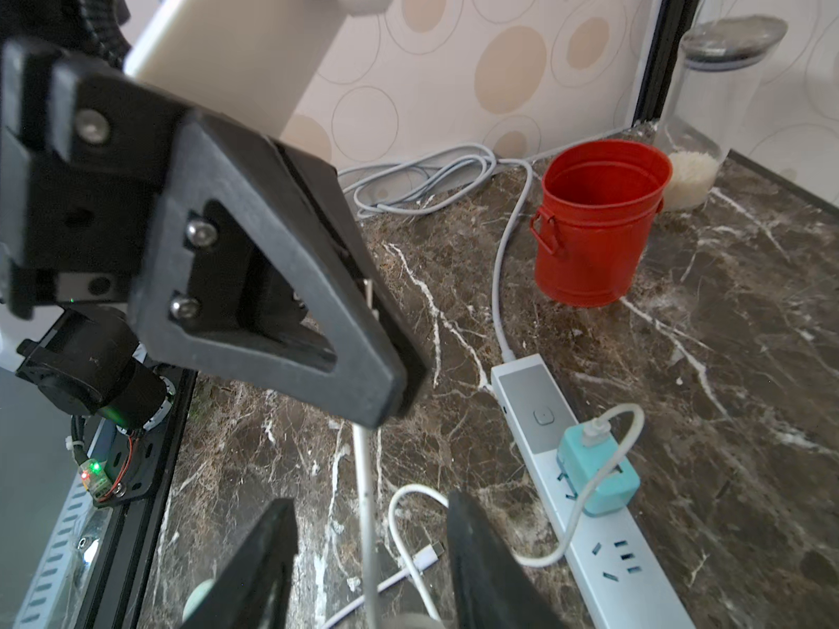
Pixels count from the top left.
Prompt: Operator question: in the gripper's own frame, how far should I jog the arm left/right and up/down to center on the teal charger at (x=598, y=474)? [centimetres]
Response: 12 centimetres right / 7 centimetres down

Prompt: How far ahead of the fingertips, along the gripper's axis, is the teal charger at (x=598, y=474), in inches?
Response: 3 inches

